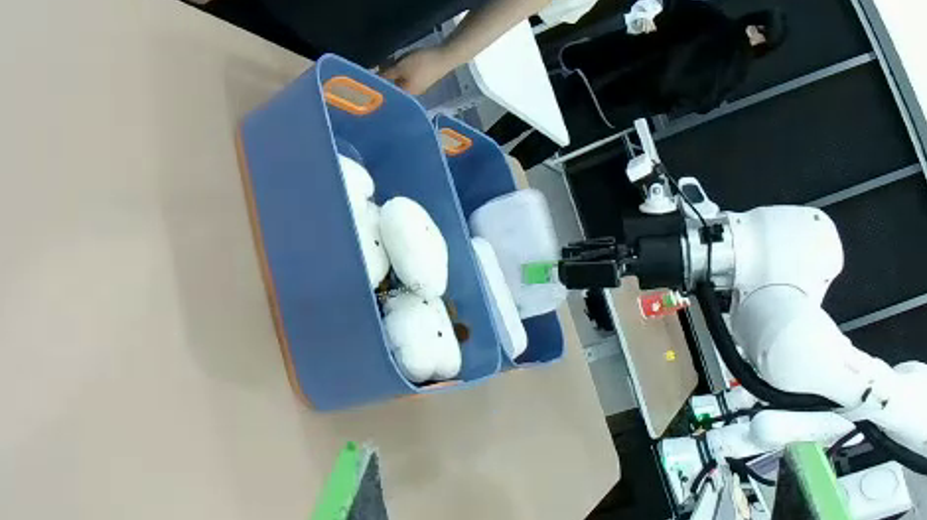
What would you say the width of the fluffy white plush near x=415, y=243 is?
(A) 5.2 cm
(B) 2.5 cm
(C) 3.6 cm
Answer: A
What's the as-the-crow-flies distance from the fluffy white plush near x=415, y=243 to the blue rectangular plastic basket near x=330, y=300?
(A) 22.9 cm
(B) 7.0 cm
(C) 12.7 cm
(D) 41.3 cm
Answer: C
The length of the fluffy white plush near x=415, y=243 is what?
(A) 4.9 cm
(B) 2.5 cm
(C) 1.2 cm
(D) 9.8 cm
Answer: D
